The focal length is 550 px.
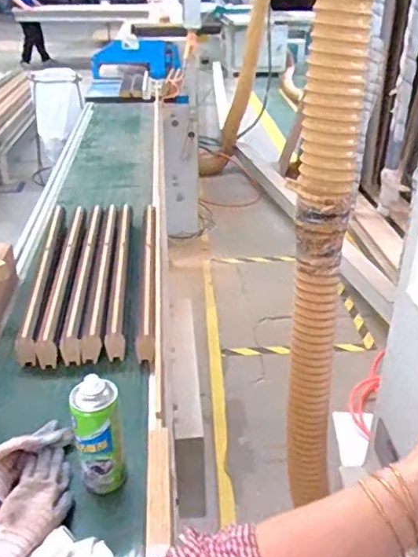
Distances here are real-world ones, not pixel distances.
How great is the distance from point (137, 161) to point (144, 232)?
662 millimetres

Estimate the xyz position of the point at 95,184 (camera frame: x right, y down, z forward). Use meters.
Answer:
(-0.370, -0.308, 1.801)

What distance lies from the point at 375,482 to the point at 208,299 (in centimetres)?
239.8

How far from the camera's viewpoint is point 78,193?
1752 mm

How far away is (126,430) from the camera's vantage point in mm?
982

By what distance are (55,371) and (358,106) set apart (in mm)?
789

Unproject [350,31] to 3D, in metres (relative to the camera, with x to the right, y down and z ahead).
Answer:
(0.271, -0.476, 1.047)

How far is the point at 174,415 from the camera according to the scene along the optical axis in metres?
1.020

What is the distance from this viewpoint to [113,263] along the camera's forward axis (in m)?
1.302

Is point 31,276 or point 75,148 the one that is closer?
point 31,276

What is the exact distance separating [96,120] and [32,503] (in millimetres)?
1917

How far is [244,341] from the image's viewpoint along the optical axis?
2.441 meters

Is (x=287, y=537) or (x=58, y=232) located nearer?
(x=287, y=537)

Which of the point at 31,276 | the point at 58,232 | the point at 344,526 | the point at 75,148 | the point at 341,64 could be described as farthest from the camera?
the point at 75,148

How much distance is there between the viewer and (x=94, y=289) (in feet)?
3.888

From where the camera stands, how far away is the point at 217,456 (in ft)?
6.835

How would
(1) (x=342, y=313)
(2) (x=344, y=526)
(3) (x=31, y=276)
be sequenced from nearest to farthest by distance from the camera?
(2) (x=344, y=526)
(3) (x=31, y=276)
(1) (x=342, y=313)

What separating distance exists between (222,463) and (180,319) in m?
1.026

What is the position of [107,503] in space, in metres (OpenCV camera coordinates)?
(-0.149, 0.329, 0.824)

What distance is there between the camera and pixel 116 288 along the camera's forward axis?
3.847 feet

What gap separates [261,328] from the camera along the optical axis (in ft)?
8.250

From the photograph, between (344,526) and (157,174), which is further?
(157,174)

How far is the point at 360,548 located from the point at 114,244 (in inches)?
42.66
